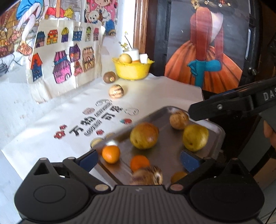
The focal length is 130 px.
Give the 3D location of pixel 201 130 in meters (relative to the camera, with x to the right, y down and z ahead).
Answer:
(0.124, 0.022, 0.235)

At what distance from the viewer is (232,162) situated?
7.0 cm

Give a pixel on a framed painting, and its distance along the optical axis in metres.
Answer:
[205, 52], 0.718 metres

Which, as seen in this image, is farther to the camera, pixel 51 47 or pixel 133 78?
pixel 133 78

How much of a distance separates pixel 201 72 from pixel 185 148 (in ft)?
2.50

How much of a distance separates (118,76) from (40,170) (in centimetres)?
65.6

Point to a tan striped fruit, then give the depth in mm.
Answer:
(179, 119), 300 mm

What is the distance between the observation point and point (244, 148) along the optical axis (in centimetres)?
69.9

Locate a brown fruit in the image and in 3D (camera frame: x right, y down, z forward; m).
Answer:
(109, 77), at (-0.136, -0.197, 0.562)

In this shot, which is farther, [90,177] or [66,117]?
[66,117]

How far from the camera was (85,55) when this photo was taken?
43.8 centimetres

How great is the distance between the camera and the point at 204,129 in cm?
24.0

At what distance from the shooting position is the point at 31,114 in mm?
284

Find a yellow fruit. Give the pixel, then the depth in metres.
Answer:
(195, 137), 0.232 metres

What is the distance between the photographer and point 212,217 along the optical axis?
0.113 feet

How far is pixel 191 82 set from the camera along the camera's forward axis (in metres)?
0.88

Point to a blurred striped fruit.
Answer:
(148, 175)

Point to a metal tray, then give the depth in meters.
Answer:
(165, 153), 0.257 meters

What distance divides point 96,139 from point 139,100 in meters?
0.23

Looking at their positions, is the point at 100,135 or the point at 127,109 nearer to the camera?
the point at 100,135

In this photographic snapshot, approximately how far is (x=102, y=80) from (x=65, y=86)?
243mm

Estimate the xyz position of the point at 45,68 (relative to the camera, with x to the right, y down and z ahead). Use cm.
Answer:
(-28.6, -15.6, 28.9)

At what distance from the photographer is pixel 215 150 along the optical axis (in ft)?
0.80
